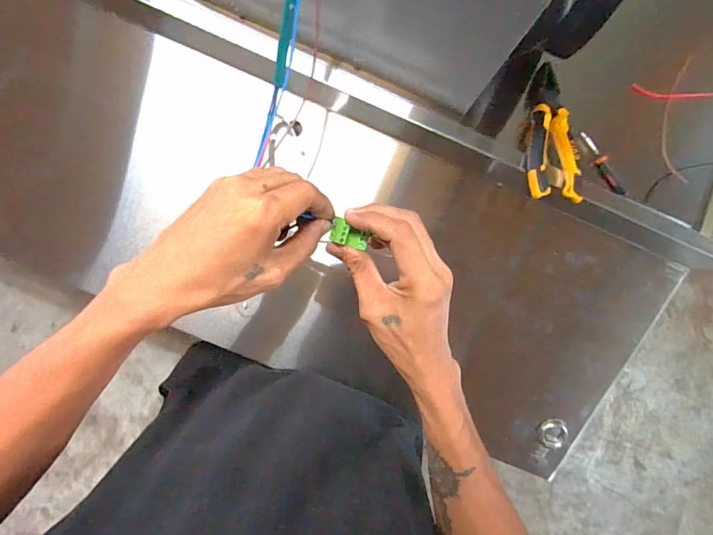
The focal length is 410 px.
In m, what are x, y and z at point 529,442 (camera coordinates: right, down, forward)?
(0.235, 0.238, 0.558)

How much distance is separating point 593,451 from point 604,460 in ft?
0.165

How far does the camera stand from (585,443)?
1416 millimetres

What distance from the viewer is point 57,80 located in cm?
148.5

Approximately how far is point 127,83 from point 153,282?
1.771 metres

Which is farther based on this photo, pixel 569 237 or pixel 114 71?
pixel 114 71

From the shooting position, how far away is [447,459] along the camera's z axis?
347 millimetres

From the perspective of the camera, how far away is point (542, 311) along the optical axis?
1.765ft

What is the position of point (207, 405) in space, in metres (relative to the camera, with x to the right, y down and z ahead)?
(-0.166, 0.154, 0.458)

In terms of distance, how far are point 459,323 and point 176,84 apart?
1316 millimetres

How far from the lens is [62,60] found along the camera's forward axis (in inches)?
58.16

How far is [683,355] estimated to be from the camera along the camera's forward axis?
1.467 m

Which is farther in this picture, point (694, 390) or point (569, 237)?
point (694, 390)

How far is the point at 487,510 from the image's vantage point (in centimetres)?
35.1

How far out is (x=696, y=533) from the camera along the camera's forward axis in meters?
1.421

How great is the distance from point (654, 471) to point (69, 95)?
2500 millimetres

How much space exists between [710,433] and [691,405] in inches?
4.57

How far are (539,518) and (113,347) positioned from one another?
1.565 metres

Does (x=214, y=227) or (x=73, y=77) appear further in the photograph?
(x=73, y=77)

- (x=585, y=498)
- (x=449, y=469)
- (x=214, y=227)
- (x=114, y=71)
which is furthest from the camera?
(x=114, y=71)

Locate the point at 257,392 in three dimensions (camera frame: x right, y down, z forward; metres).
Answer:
(-0.110, 0.139, 0.458)

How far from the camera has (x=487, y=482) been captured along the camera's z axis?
1.168 ft

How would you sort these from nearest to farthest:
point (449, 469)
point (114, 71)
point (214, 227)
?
point (214, 227) < point (449, 469) < point (114, 71)
